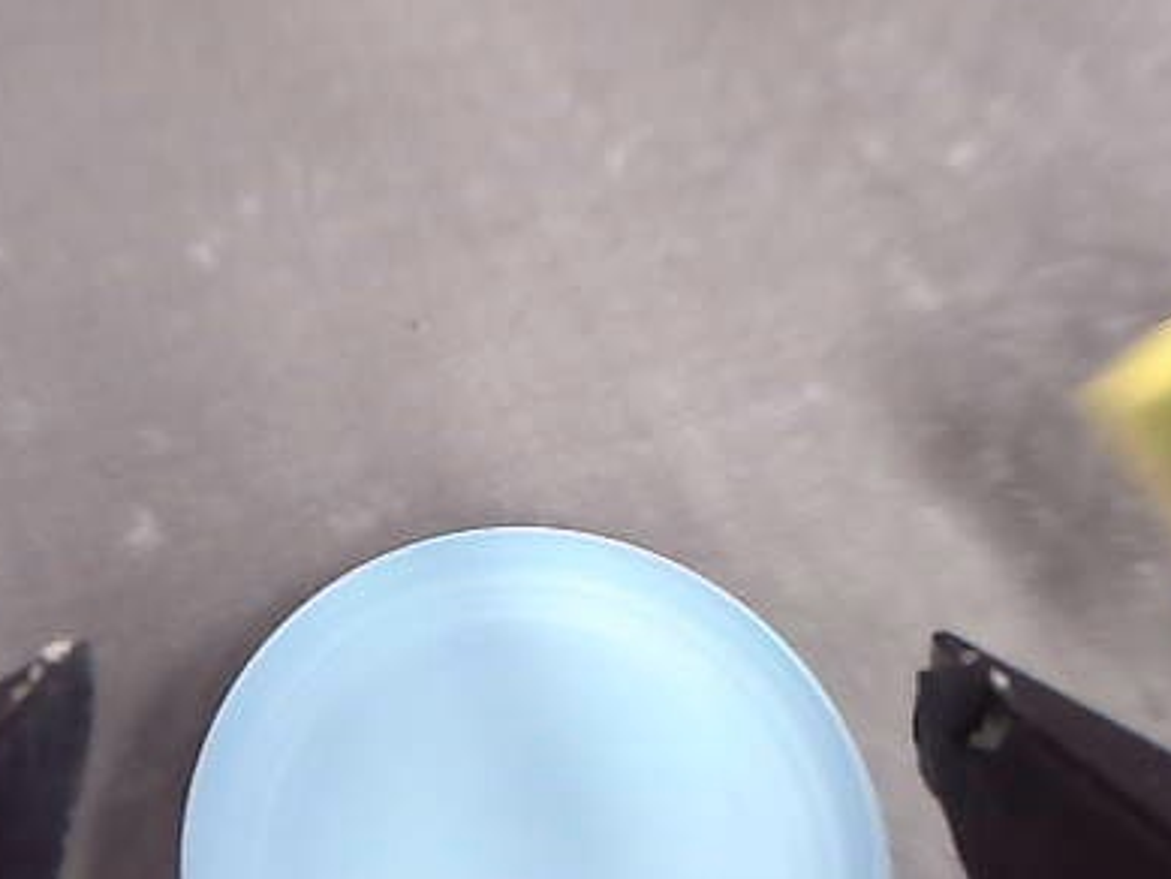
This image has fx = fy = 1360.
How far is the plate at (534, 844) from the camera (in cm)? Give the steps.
Actual size: about 20.6 cm
Edges: (185, 827), (880, 827)
Apparent size = 880 - 185 = 695 px
Distance from the camera = focal length * actual size / apparent size = 1360 * 20.6 / 695 = 40.3 cm
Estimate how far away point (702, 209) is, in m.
0.583
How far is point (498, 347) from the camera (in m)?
0.530
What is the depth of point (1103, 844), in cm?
9.9
